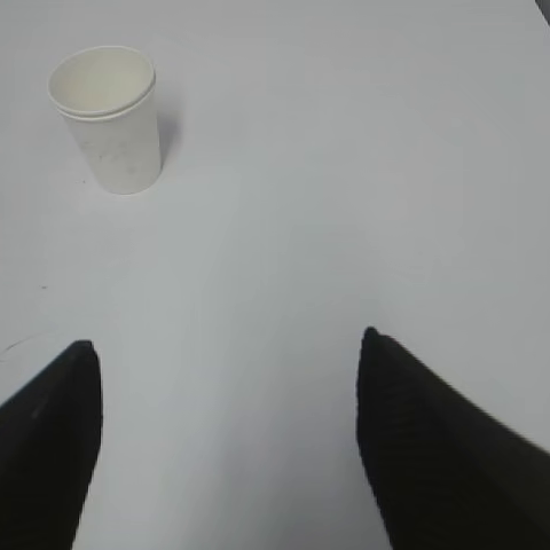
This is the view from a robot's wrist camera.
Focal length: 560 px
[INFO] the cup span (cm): 10
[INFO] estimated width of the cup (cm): 6
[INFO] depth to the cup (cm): 36
